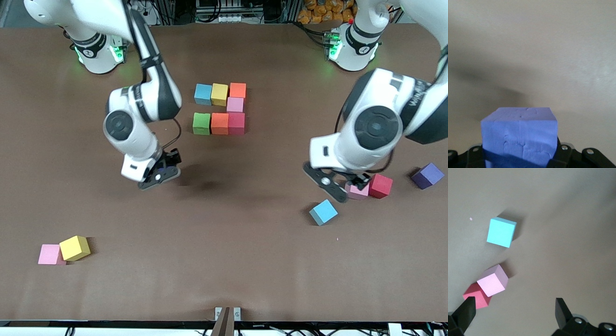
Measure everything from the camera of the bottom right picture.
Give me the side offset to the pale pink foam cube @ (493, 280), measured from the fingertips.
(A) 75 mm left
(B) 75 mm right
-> A
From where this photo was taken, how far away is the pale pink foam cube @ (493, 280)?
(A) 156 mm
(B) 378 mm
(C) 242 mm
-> B
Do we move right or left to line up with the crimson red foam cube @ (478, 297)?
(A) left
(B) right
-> A
